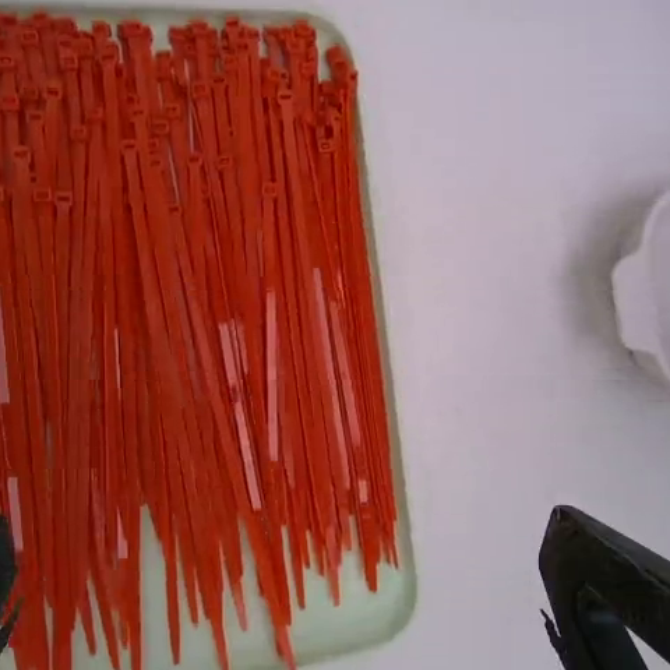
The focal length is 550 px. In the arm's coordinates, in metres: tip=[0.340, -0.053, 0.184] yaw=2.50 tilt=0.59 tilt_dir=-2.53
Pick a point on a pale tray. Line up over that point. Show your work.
Pale tray: at (391, 607)
Spot straight below the gripper: (198, 442)
Error right in the picture ≈ 0.118 m
Error up in the picture ≈ -0.103 m
Picture right, in the arm's axes = (cos(yaw), sin(yaw)) = (cos(2.50), sin(2.50)) = (-0.801, 0.598)
Picture up, in the arm's axes = (-sin(yaw), cos(yaw)) = (-0.598, -0.801)
Move = error right × picture right + error up × picture up = 0.118 × (-0.801, 0.598) + (-0.103) × (-0.598, -0.801) = (-0.033, 0.153) m
Goal = tip + move = (0.340, -0.053) + (-0.033, 0.153) = (0.307, 0.100) m
Distance to move = √((-0.033)² + 0.153²) = 0.157 m
Lined up before moving (within 0.02 m)? 0.157 ≥ 0.02, so no
